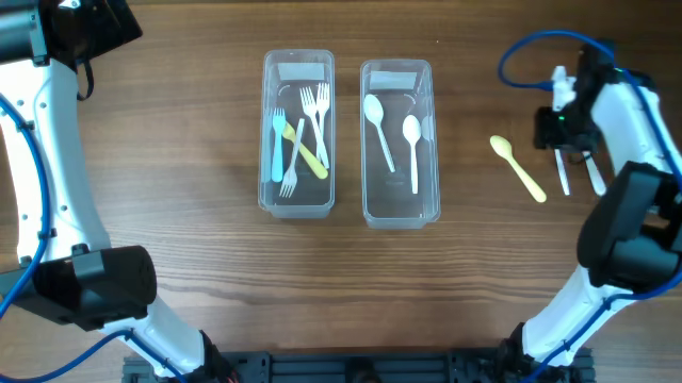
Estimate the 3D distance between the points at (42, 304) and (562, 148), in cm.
76.8
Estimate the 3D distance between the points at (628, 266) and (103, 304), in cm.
53.0
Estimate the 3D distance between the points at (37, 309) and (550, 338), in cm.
58.5
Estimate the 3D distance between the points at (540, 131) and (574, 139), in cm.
5.5
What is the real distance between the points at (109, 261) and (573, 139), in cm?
70.1
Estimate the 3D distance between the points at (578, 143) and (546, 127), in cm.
5.7
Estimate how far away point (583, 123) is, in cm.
72.3
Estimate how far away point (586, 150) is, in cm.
82.6
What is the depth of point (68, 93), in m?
0.458
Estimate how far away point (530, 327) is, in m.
0.680
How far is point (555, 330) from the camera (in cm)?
61.7
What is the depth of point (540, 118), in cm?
82.0
